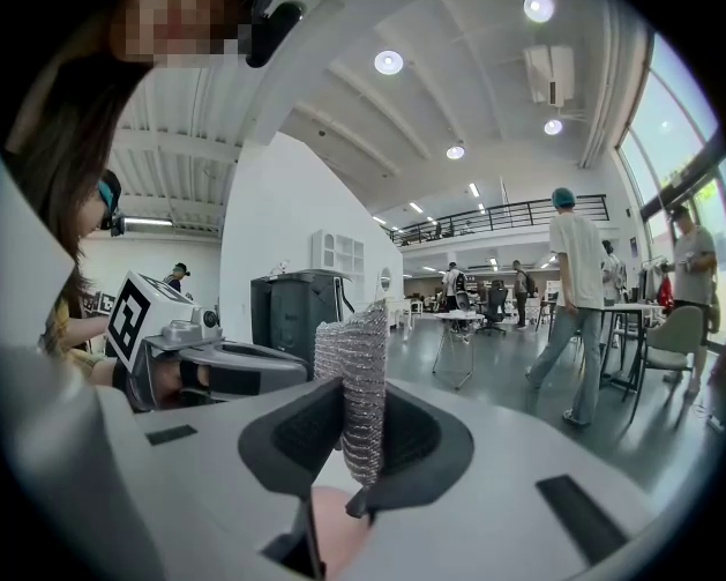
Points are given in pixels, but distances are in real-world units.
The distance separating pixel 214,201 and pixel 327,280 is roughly 2960 millimeters.
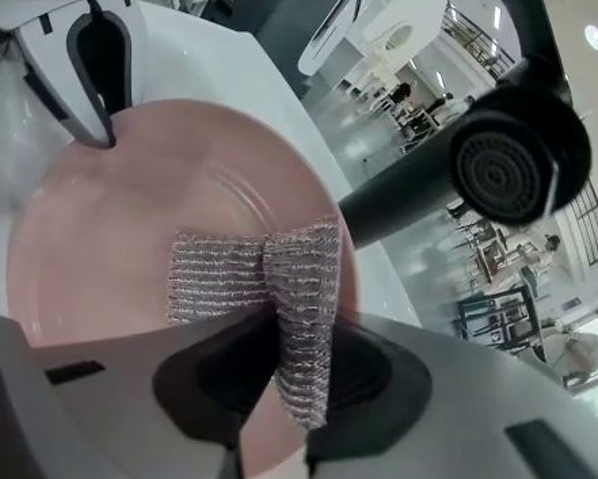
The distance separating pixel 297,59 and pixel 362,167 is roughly 1015 millimeters.
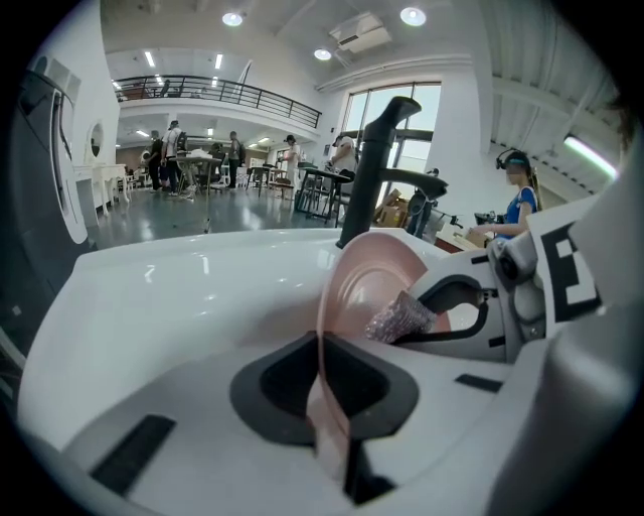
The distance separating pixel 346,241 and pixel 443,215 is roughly 3595 millimeters.
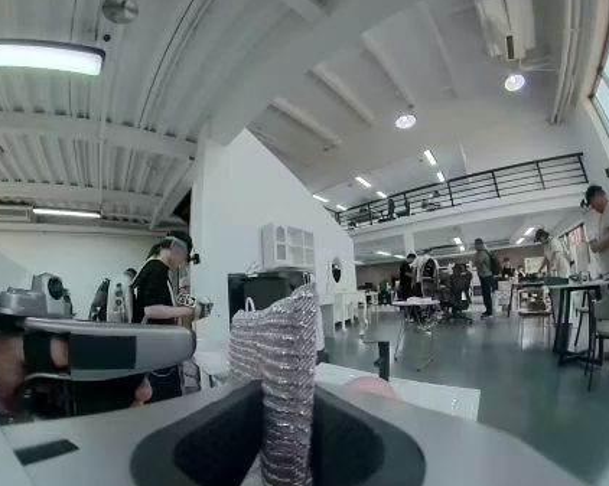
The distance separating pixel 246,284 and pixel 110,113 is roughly 2119 millimeters.
